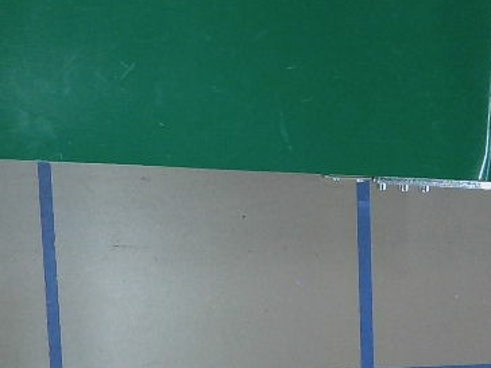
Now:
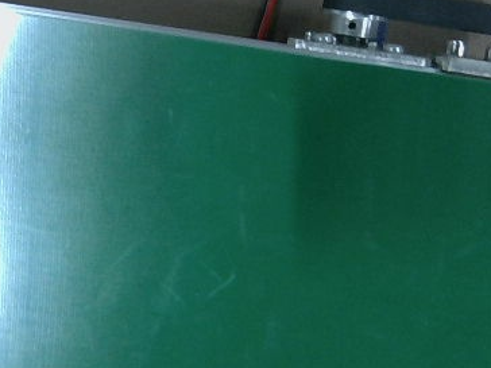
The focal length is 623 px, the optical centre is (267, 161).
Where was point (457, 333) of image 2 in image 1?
[421, 95]
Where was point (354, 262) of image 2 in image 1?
[356, 57]
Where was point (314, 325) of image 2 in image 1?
[338, 98]
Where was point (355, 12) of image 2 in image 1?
out of view
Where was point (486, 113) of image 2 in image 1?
out of view
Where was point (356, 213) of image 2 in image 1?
[354, 29]
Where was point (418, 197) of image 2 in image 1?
[387, 15]
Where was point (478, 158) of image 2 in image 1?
out of view
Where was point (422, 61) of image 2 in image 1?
out of view
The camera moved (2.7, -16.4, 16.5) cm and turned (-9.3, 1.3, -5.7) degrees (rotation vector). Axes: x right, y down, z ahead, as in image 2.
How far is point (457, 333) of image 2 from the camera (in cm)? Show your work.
Match in image 1: (421, 95)
Lens distortion: small
Corrected for the turn = (421, 95) rotated by (9.3, -1.3, 5.7) degrees = (421, 6)
Disparity in y = 6 − 333 = -327 px
Pixels from centre = 6 − 161 = -155 px
Depth = (focal length × move down − pixels from centre × move ahead) ÷ disparity = (623 × (-16.4) − (-155) × 16.5) ÷ (-327) = (-10217.2 − (-2557.5)) ÷ (-327) = -7659.7 ÷ (-327) = 23.4 cm
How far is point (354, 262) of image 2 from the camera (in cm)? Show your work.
Match in image 1: (356, 57)
Lens distortion: small
Corrected for the turn = (356, 57) rotated by (9.3, -1.3, 5.7) degrees = (360, -41)
Disparity in y = -41 − 262 = -303 px
Pixels from centre = -41 − 161 = -202 px
Depth = (focal length × move down − pixels from centre × move ahead) ÷ disparity = (623 × (-16.4) − (-202) × 16.5) ÷ (-303) = (-10217.2 − (-3333)) ÷ (-303) = -6884.2 ÷ (-303) = 22.7 cm
